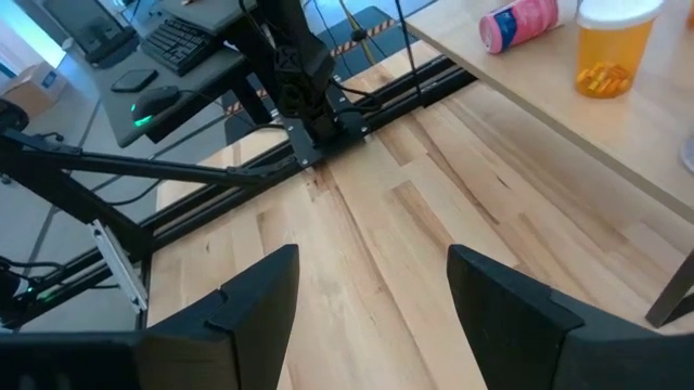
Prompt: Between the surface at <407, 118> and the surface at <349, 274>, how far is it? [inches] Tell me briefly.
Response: I get 11.0 inches.

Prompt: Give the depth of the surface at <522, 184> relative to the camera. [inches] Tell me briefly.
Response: Maybe 16.7 inches.

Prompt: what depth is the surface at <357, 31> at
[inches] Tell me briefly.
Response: Somewhere near 101.7 inches.

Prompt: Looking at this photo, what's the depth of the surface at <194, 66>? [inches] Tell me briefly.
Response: 35.5 inches from the camera.

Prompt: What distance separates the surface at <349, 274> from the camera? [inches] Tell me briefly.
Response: Depth: 17.0 inches.

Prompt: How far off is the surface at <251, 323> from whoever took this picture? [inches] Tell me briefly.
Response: The depth is 2.6 inches.

